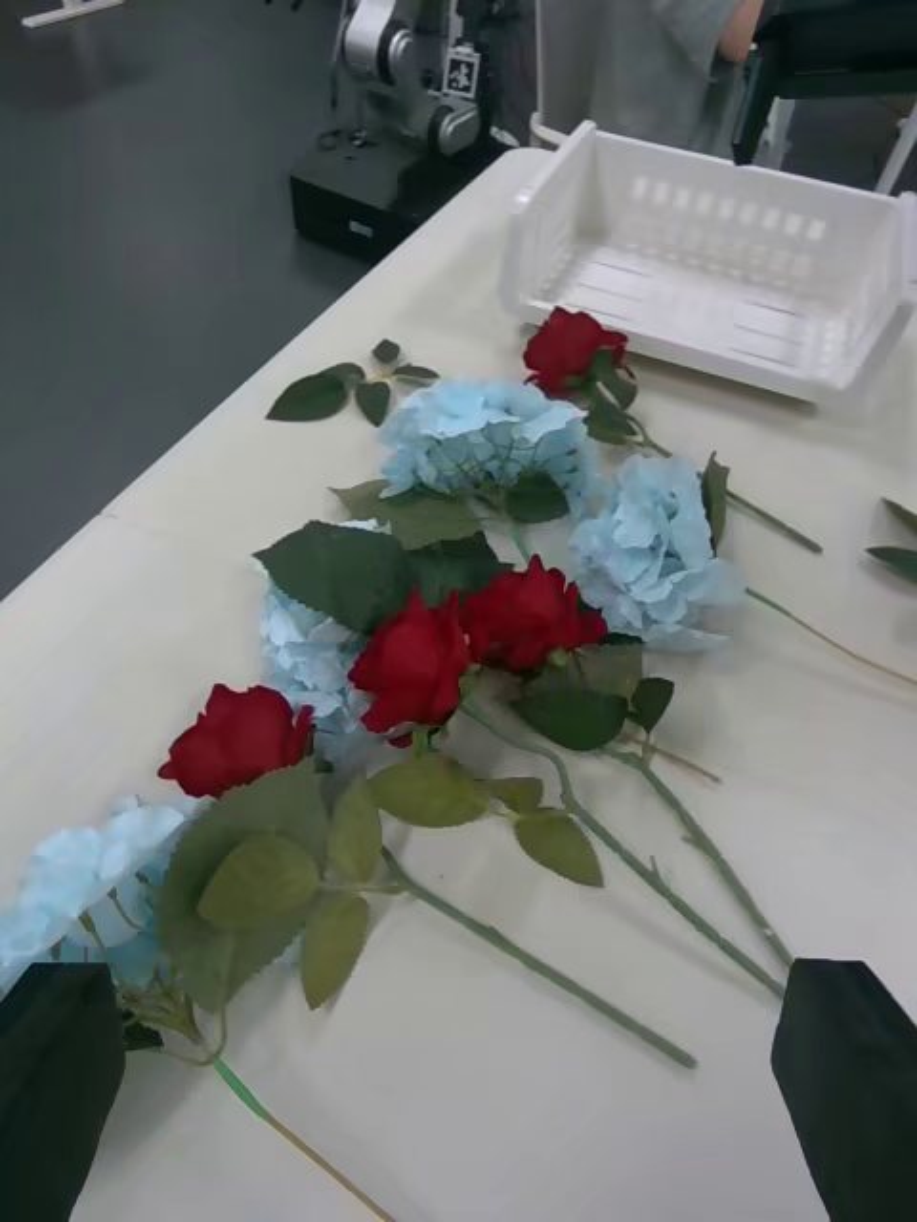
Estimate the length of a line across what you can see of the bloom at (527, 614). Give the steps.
Real span ≈ 5.9 cm
Edges: (510, 573), (546, 659)
Span in the image = √((546 - 510)² + (659 - 573)²) = 93 px
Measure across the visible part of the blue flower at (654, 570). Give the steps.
Real span ≈ 12.7 cm
Edges: (616, 477), (687, 648)
Span in the image = √((687 - 616)² + (648 - 477)²) = 185 px
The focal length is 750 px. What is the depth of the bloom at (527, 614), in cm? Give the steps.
Distance = focal length × real span / span in the image = 750 × 5.9 / 93 = 47.6 cm
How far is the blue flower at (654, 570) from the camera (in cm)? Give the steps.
Distance = focal length × real span / span in the image = 750 × 12.7 / 185 = 51.5 cm
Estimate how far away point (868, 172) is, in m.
2.902
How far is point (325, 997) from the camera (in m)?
0.370
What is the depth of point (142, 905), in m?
0.333
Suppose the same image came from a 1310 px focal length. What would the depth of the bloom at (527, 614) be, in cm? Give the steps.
Distance = focal length × real span / span in the image = 1310 × 5.9 / 93 = 83.1 cm
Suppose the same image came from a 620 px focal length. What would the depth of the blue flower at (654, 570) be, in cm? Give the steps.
Distance = focal length × real span / span in the image = 620 × 12.7 / 185 = 42.6 cm
